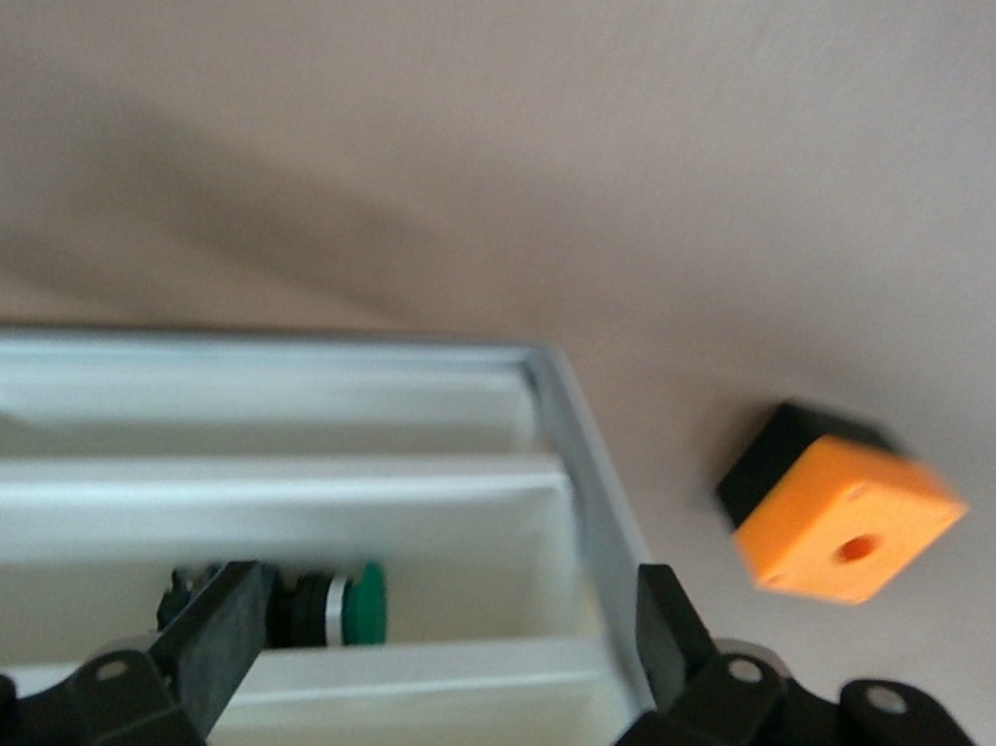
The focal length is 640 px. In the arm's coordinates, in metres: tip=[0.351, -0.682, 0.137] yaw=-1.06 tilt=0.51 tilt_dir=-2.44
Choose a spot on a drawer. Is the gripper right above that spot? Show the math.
Drawer: pixel (452, 681)
Where the gripper would land: (430, 316)
Gap right in the picture ≈ -0.001 m
Gap up in the picture ≈ -0.021 m
Picture right, in the arm's axes = (cos(yaw), sin(yaw)) = (cos(-1.06), sin(-1.06)) = (0.489, -0.872)
Picture up, in the arm's axes = (-sin(yaw), cos(yaw)) = (0.872, 0.489)
Move = gap right × picture right + gap up × picture up = -0.001 × (0.489, -0.872) + (-0.021) × (0.872, 0.489) = (-0.019, -0.009) m
Target = tip + move = (0.351, -0.682) + (-0.019, -0.009) = (0.332, -0.691) m
Length of the move = √((-0.019)² + (-0.009)²) = 0.021 m
Lined up (within 0.02 m)? 0.021 ≥ 0.02, so no
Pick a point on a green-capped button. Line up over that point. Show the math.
Green-capped button: pixel (329, 602)
Where the gripper would land: (430, 316)
Gap right in the picture ≈ -0.044 m
Gap up in the picture ≈ -0.053 m
Picture right, in the arm's axes = (cos(yaw), sin(yaw)) = (cos(-1.06), sin(-1.06)) = (0.489, -0.872)
Picture up, in the arm's axes = (-sin(yaw), cos(yaw)) = (0.872, 0.489)
Move = gap right × picture right + gap up × picture up = -0.044 × (0.489, -0.872) + (-0.053) × (0.872, 0.489) = (-0.068, 0.012) m
Target = tip + move = (0.351, -0.682) + (-0.068, 0.012) = (0.283, -0.670) m
Length of the move = √((-0.068)² + 0.012²) = 0.069 m
Lined up to begin with (within 0.02 m)? 0.069 ≥ 0.02, so no
